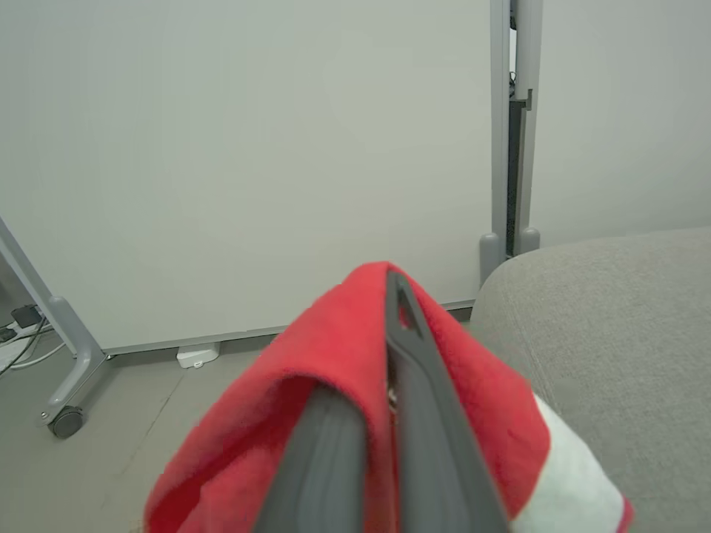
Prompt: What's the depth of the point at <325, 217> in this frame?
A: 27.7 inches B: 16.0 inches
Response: A

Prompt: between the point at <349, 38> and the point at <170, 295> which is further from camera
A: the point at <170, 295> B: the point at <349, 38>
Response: A

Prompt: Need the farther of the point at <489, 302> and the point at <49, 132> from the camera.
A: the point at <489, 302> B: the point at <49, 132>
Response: B

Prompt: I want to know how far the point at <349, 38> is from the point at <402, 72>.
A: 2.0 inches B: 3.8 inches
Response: B

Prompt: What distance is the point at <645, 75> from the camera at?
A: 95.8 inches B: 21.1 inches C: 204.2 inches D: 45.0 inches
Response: B

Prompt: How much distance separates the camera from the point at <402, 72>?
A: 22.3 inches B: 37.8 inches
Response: A

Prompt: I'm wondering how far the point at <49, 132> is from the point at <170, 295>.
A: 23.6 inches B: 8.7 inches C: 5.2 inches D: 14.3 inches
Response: D

